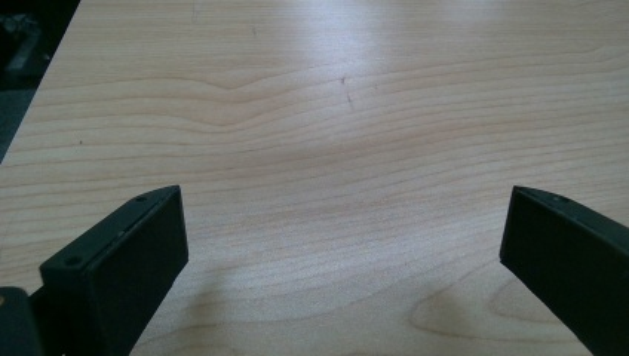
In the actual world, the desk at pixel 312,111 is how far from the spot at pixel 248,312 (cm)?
9.2 centimeters

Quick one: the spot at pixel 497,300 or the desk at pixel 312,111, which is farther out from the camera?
The desk at pixel 312,111

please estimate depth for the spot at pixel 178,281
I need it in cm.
10.7 centimeters

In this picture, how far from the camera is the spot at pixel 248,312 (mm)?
102 millimeters

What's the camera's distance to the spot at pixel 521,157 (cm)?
14.3 centimeters

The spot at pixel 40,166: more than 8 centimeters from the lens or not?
Yes

